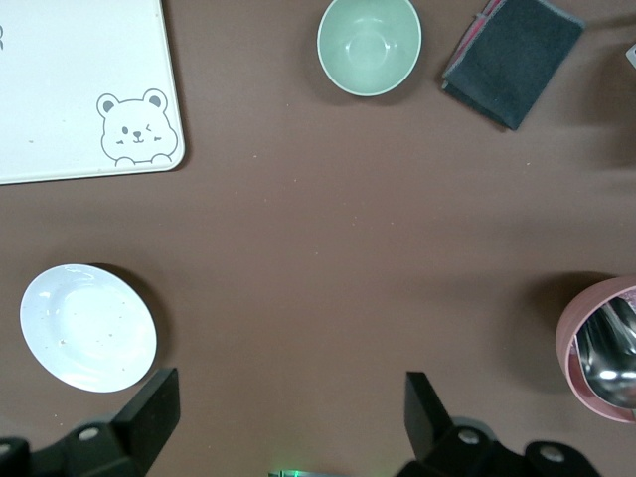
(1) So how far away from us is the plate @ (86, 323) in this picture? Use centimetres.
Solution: 63.3 cm
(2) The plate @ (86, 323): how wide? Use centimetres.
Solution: 22.4 cm
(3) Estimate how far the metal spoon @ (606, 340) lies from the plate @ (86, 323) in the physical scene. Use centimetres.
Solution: 77.9 cm
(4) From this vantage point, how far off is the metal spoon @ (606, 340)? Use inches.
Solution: 20.0 in
